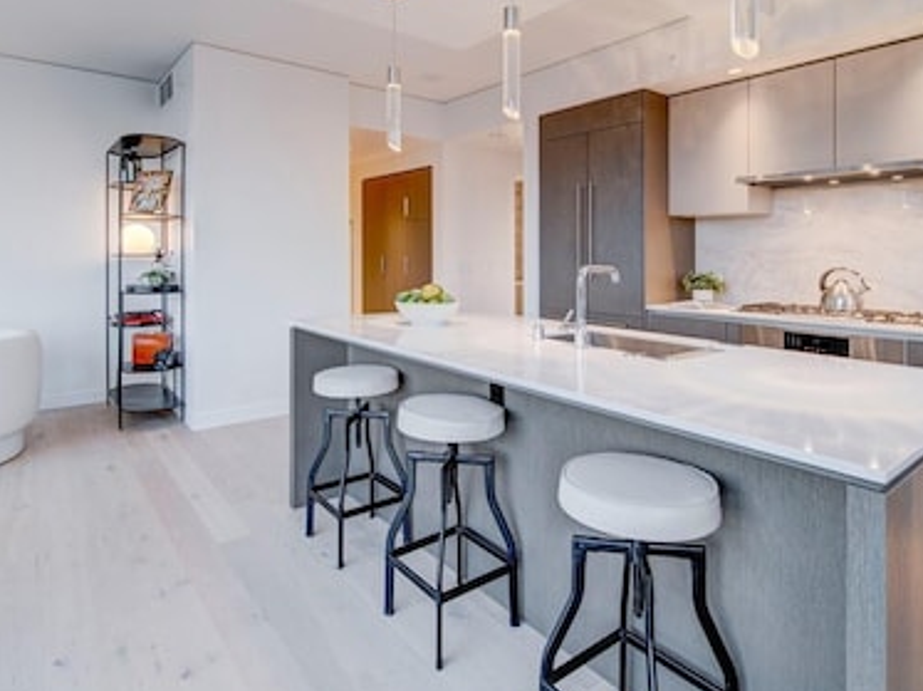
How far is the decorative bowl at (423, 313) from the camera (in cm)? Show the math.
Opposite edges: (395, 308), (458, 309)
Actual size ≈ 28.1 cm
Size in the image = √((458 - 395)² + (309 - 308)²) = 63 px
Focal length ≈ 610 px
Depth = focal length × actual size / size in the image = 610 × 28.1 / 63 = 272.1 cm
